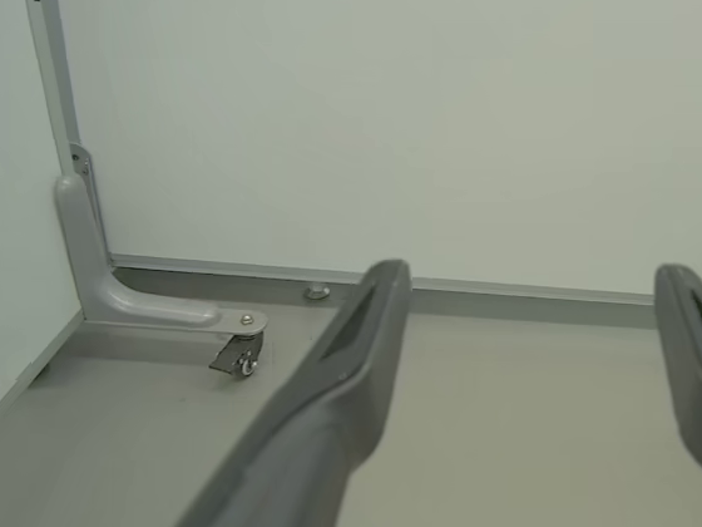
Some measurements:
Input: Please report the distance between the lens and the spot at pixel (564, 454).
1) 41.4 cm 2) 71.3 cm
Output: 2
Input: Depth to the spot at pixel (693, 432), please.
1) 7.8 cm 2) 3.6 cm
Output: 1
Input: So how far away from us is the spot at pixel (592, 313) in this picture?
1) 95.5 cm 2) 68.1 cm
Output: 1
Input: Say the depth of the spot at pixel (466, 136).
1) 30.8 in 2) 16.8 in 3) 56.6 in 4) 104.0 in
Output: 1
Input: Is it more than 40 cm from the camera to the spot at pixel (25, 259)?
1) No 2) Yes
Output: 2
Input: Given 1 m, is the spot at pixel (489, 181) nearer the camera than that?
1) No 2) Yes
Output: 2
